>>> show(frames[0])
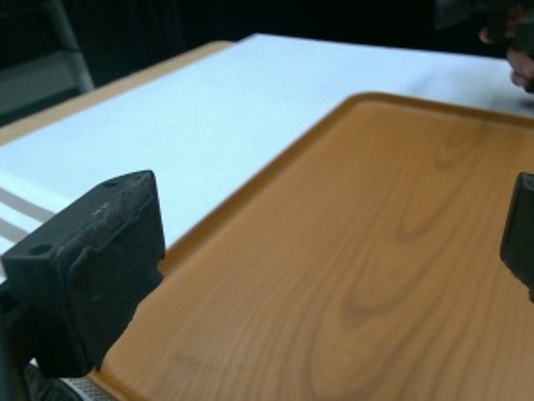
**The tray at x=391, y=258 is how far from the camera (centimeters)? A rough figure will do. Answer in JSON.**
{"result_cm": 24}

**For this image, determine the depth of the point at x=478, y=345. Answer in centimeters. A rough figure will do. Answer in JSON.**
{"result_cm": 18}

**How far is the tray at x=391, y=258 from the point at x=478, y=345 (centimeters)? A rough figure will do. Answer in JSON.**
{"result_cm": 7}

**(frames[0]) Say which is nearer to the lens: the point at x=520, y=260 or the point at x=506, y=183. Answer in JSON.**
{"result": "point at x=520, y=260"}

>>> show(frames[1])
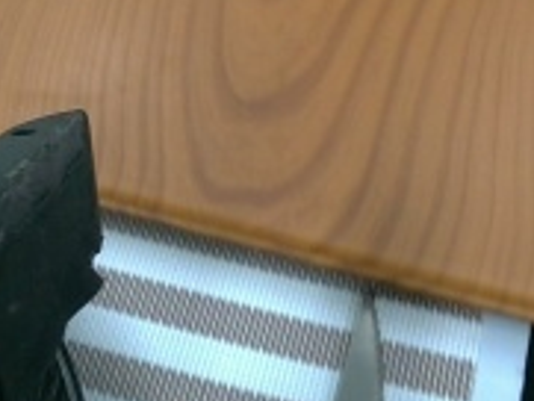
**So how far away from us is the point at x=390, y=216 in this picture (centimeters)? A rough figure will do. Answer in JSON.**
{"result_cm": 19}

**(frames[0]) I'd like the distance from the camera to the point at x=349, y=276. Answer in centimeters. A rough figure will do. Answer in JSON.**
{"result_cm": 23}

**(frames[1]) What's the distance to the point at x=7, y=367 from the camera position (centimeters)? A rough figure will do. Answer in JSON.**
{"result_cm": 8}

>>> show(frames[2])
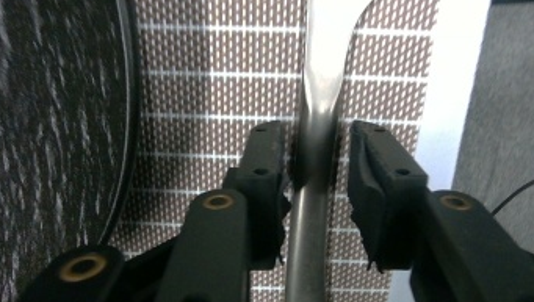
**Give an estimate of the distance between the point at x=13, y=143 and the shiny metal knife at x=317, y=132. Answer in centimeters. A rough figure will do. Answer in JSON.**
{"result_cm": 9}

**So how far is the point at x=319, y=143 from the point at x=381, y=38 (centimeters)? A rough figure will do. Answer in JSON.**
{"result_cm": 4}

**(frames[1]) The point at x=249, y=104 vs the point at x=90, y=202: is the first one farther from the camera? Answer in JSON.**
{"result": true}

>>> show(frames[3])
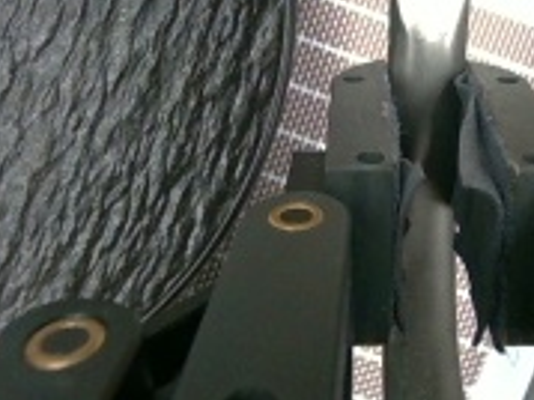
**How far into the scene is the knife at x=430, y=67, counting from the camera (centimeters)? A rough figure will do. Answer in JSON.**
{"result_cm": 10}

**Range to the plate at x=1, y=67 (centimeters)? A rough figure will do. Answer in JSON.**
{"result_cm": 18}

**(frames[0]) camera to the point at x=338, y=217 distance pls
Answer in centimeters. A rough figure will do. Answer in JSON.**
{"result_cm": 27}

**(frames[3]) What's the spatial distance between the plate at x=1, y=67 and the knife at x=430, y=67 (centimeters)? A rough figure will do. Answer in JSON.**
{"result_cm": 13}

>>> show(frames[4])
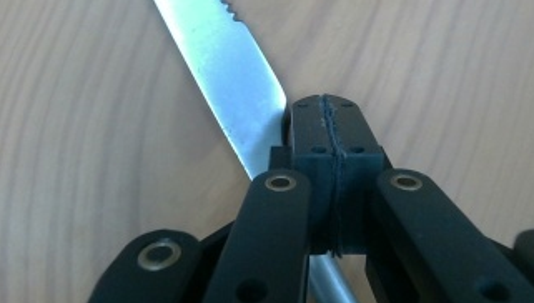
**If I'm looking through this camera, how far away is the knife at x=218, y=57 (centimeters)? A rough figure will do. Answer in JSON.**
{"result_cm": 11}

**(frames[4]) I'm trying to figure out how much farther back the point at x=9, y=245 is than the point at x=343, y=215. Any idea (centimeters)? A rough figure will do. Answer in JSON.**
{"result_cm": 3}

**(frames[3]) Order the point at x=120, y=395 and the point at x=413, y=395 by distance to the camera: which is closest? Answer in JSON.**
{"result": "point at x=120, y=395"}

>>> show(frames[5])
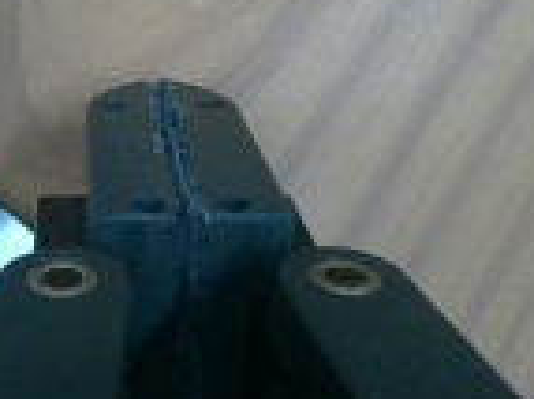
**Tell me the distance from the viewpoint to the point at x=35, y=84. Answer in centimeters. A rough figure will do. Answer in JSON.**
{"result_cm": 10}

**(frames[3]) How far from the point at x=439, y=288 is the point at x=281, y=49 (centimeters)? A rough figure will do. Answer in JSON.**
{"result_cm": 8}

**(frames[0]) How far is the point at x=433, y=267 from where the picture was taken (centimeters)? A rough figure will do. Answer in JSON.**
{"result_cm": 23}

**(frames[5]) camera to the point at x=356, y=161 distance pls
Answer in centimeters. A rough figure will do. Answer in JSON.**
{"result_cm": 12}

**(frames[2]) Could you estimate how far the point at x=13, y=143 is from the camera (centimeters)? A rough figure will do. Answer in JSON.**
{"result_cm": 11}

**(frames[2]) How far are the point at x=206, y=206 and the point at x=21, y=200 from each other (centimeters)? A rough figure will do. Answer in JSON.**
{"result_cm": 8}

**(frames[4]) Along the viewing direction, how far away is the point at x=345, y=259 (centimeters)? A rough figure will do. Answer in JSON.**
{"result_cm": 10}

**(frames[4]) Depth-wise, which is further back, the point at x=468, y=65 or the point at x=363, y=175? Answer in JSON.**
{"result": "point at x=468, y=65"}

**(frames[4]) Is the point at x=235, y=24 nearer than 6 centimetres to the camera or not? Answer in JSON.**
{"result": false}

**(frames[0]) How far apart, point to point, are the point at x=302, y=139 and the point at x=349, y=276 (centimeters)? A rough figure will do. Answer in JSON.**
{"result_cm": 16}

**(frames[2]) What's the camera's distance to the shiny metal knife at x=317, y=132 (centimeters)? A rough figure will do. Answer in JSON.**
{"result_cm": 10}

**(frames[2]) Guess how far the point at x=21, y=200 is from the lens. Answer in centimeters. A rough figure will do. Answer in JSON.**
{"result_cm": 11}

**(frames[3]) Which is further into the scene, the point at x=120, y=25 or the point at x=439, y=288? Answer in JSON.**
{"result": "point at x=120, y=25"}

